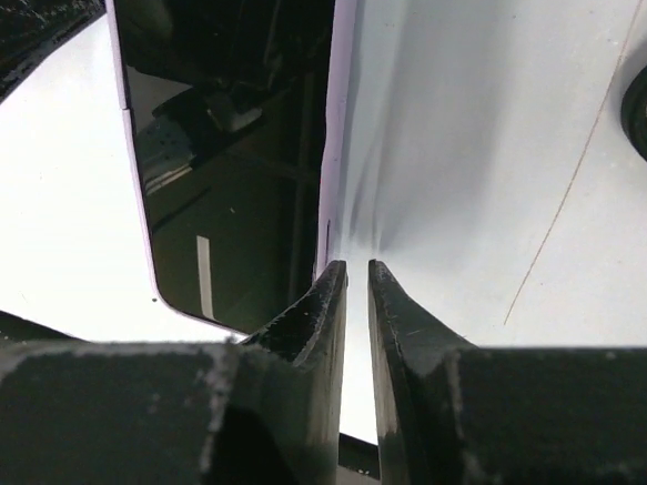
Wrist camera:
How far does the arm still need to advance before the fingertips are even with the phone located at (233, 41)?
40 mm
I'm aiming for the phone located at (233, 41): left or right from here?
left
